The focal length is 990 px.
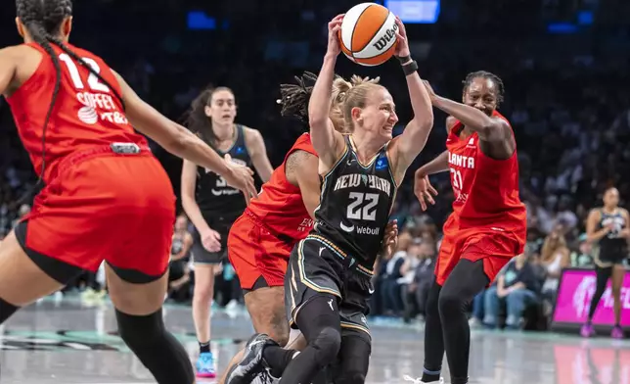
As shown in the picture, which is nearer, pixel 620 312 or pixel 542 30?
pixel 620 312

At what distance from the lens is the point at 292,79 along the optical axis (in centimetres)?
2219

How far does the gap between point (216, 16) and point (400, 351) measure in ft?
50.8

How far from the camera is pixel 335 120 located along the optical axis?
17.8 ft

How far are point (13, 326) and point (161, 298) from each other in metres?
7.52

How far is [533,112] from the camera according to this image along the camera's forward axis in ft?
67.3

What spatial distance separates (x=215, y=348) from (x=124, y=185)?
5.79 m

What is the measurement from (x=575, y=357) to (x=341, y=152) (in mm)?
5482

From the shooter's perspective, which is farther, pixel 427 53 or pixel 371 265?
pixel 427 53

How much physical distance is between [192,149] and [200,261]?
3713mm

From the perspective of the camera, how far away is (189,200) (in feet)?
24.4

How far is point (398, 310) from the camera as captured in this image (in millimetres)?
14242

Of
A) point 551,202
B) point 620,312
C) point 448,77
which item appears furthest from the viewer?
point 448,77

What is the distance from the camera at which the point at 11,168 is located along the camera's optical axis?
21266 millimetres

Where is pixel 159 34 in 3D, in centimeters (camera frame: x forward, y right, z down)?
(2370, -370, -375)

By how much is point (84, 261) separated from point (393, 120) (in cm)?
188

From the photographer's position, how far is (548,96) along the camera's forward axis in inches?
817

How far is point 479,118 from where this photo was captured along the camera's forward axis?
19.4 feet

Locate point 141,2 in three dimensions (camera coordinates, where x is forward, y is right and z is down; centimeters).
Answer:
(2353, -411, -448)

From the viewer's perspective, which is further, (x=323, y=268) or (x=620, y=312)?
(x=620, y=312)

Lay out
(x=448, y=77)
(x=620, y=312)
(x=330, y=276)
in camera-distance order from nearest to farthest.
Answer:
(x=330, y=276) < (x=620, y=312) < (x=448, y=77)

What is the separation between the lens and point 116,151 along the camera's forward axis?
3744mm

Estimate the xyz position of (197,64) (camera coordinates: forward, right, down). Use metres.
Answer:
(23.28, -2.76, -2.99)
